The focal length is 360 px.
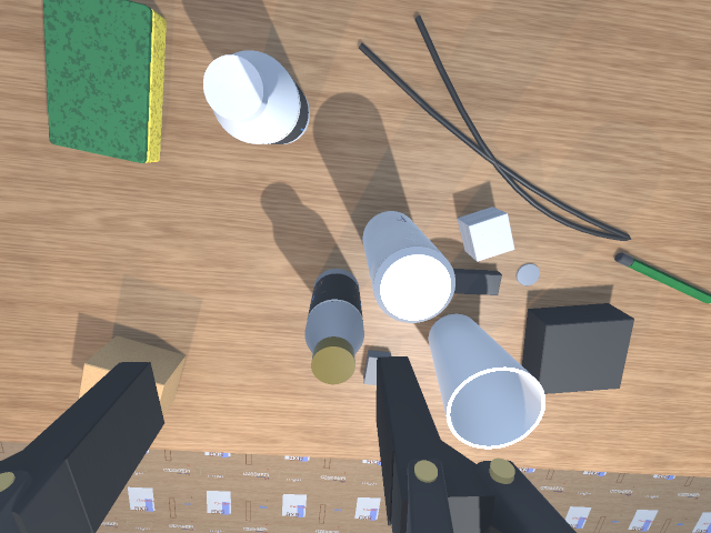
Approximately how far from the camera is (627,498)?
5.616 feet

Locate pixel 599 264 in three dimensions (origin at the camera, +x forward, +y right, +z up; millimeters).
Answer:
(370, 252, 2)

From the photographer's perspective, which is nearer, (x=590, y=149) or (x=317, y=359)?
(x=317, y=359)

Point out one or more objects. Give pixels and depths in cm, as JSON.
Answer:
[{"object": "bottle", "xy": [334, 325], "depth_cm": 26.0}, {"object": "block", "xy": [477, 281], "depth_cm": 35.6}, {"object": "cube", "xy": [486, 233], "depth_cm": 31.9}, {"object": "can", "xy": [407, 269], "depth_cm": 22.2}, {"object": "cup", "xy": [488, 396], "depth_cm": 33.8}]

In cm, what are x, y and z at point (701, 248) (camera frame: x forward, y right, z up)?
(36.8, 35.5, 1.9)

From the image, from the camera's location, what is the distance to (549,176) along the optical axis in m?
0.34

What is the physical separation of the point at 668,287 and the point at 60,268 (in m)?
0.62

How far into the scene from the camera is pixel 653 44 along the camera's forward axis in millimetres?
306

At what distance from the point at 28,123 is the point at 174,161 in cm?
12.4

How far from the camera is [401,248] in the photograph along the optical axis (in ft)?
0.73

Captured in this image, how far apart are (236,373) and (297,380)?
0.222 feet

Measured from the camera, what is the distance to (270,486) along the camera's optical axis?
63.52 inches

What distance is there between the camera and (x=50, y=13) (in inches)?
10.26

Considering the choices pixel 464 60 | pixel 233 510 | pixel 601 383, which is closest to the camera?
pixel 464 60

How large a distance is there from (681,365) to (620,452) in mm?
134

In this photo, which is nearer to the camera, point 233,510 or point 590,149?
point 590,149

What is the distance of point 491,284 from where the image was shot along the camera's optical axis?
0.36 m

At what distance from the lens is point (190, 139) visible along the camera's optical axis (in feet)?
1.04
